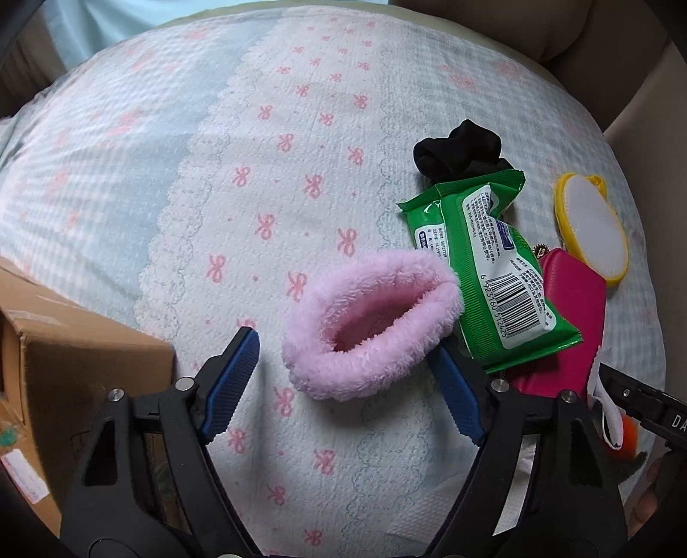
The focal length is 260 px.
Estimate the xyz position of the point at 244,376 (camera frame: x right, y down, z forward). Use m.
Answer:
(-0.040, 0.046, 0.095)

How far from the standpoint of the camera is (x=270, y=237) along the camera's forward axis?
0.475ft

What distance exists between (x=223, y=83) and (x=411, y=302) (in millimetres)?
247

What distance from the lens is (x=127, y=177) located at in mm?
151

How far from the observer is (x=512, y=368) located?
0.104 m

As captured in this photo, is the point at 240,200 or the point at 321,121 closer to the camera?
the point at 240,200

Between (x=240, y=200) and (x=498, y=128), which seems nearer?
(x=240, y=200)

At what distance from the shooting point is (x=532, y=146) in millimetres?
189

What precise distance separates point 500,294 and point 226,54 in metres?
0.333

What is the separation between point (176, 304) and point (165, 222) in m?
0.056

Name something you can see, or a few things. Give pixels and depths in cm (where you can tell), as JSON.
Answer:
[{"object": "bed", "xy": [214, 150], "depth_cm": 16.1}, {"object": "green wipes packet", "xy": [485, 266], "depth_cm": 9.7}, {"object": "pink fluffy cuff", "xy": [369, 319]}]

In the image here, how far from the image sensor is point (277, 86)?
0.606 ft

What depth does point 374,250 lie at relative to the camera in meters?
0.146

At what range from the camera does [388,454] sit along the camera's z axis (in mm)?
112

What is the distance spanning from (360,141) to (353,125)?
0.68 inches

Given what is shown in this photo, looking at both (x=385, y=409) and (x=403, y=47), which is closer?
(x=385, y=409)

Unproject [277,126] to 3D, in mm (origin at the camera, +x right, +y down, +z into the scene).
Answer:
(-49, -99, 170)

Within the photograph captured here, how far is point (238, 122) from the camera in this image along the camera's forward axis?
17.0 centimetres
